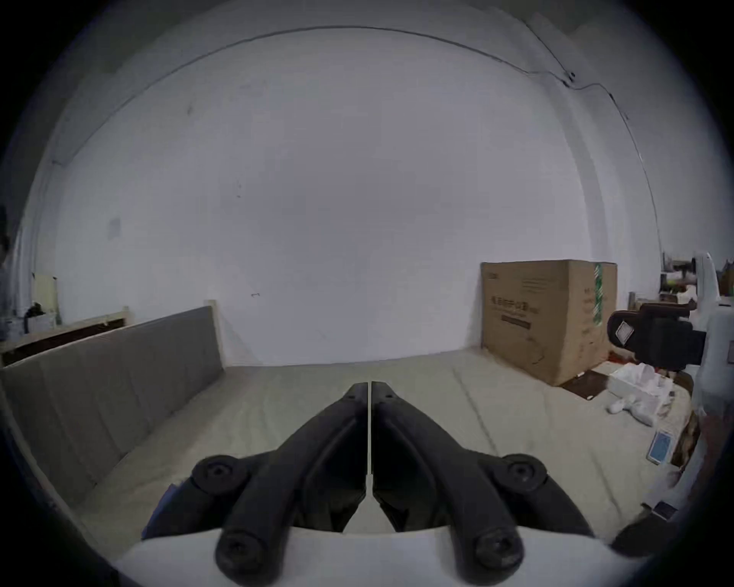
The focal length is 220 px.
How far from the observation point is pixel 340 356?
110.9 cm

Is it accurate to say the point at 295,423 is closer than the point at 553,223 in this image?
Yes

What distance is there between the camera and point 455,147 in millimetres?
1054

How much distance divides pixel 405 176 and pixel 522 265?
748 millimetres

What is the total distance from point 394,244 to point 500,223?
0.704 meters

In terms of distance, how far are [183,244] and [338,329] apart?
1.072 meters

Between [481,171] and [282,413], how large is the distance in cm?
159.0

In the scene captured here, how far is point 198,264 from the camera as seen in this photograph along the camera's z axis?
3.266 ft

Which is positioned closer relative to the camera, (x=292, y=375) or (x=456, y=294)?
(x=292, y=375)

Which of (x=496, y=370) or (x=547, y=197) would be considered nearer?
(x=496, y=370)

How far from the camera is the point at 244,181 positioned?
0.982 meters

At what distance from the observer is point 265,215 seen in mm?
1014

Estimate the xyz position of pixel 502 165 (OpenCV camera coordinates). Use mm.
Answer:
(884, -848, 1084)

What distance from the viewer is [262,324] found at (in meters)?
1.060

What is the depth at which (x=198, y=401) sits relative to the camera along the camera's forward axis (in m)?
0.639

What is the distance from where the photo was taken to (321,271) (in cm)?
106.7

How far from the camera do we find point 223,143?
3.079 ft

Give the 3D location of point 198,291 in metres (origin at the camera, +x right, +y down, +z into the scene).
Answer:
(-0.970, -0.019, 1.007)

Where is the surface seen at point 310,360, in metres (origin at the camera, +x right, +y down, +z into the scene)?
(-0.300, 0.350, 1.097)

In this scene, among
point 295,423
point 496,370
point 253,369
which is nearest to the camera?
point 295,423

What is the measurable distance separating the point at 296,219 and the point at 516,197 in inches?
53.86

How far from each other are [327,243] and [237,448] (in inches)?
37.05

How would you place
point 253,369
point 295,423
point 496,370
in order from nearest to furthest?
point 295,423, point 496,370, point 253,369
